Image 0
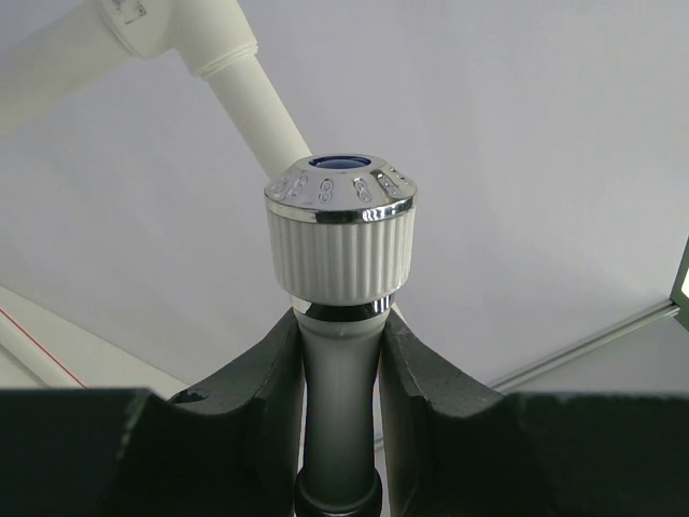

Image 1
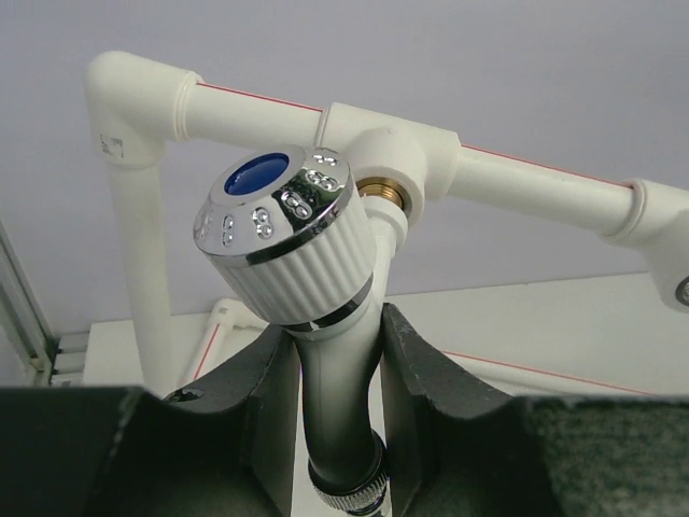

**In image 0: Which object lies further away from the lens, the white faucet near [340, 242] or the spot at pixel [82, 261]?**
the spot at pixel [82, 261]

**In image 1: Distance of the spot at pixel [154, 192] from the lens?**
23.2 centimeters

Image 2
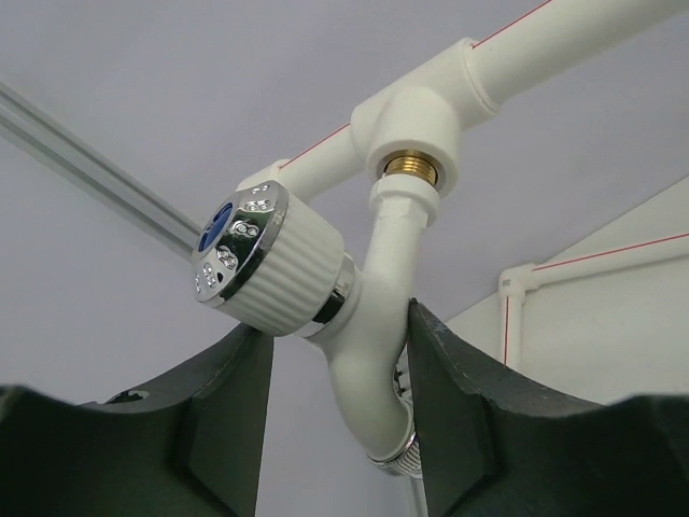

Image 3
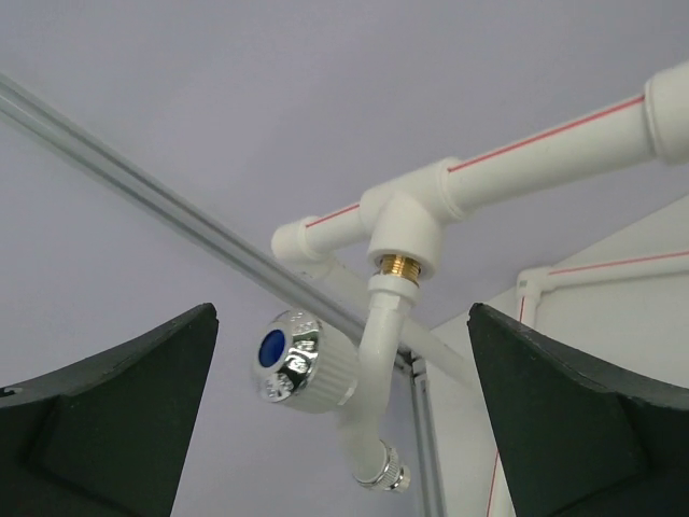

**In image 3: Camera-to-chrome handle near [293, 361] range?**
15.9 centimeters

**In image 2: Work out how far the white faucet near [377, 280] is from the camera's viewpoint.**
13.5 centimeters

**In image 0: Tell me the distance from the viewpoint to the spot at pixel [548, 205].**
63.5 centimeters

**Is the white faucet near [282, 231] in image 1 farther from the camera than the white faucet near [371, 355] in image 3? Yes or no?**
no

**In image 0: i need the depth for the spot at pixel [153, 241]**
48.9 centimeters

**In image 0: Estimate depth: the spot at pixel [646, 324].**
95.0 centimeters

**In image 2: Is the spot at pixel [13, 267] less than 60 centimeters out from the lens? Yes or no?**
yes

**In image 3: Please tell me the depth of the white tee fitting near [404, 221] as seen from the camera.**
22.2 centimeters

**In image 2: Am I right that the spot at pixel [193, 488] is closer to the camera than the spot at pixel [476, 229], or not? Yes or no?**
yes

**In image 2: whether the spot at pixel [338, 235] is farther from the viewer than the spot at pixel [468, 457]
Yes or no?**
yes

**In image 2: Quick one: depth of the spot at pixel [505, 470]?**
5.9 centimeters

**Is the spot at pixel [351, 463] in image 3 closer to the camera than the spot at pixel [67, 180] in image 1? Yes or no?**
yes

